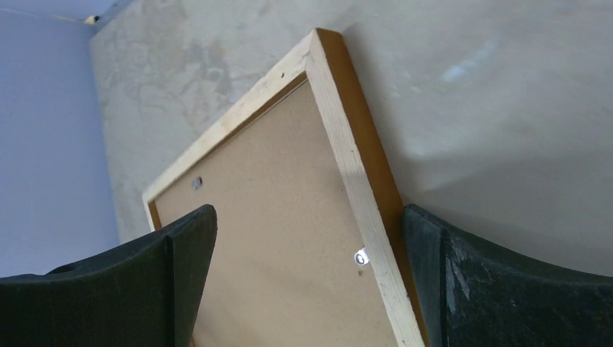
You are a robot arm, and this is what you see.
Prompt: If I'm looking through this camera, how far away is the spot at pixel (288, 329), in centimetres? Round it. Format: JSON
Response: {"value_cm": 24}

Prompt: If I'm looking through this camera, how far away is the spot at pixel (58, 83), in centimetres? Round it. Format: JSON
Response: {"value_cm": 54}

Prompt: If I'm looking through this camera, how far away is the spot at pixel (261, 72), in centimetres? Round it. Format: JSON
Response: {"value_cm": 21}

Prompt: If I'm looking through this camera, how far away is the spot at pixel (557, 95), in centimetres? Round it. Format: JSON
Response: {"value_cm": 10}

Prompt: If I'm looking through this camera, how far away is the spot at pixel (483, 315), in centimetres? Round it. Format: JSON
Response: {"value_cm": 8}

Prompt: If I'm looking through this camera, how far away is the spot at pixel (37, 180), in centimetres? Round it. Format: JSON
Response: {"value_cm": 53}

